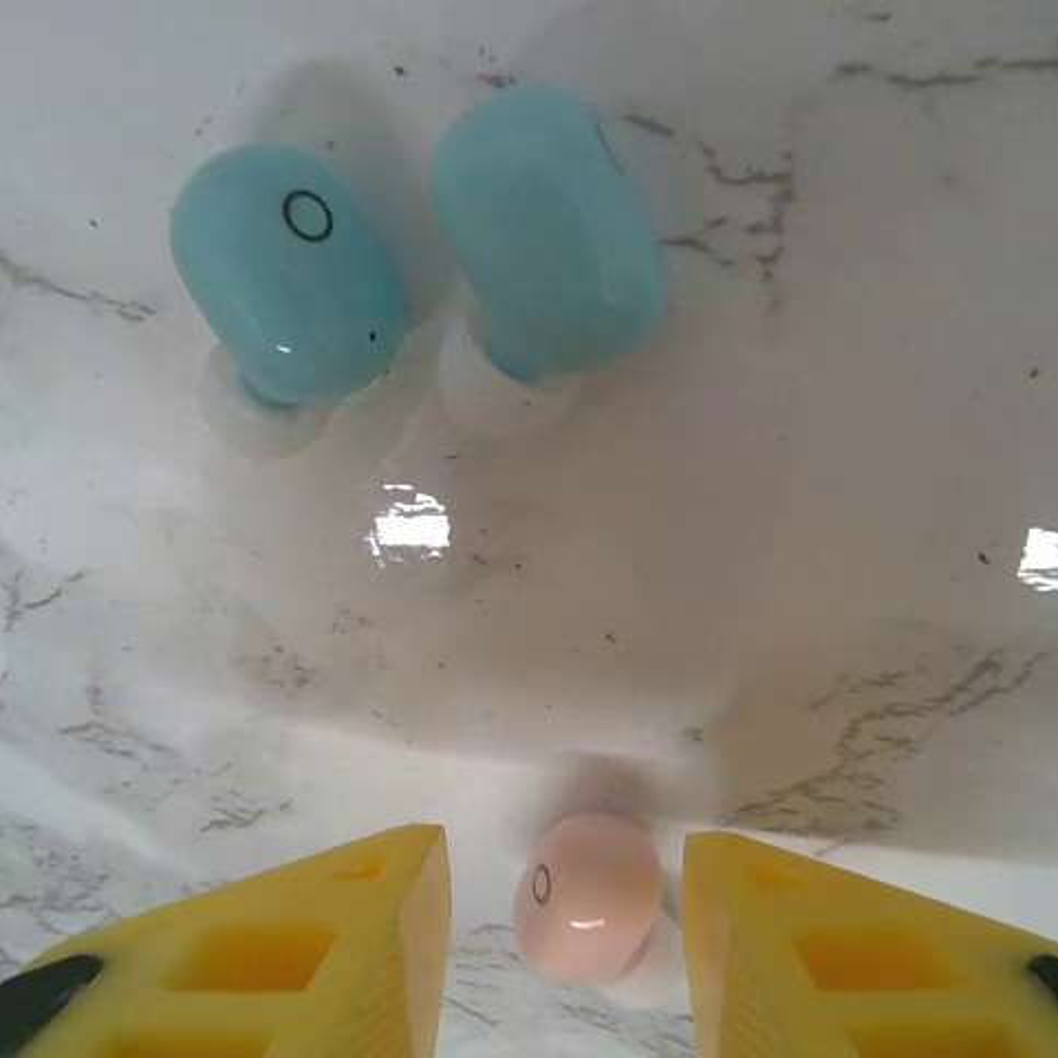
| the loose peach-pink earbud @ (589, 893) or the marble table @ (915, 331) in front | The marble table. |
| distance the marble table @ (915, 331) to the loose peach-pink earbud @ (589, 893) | 0.07 metres. |
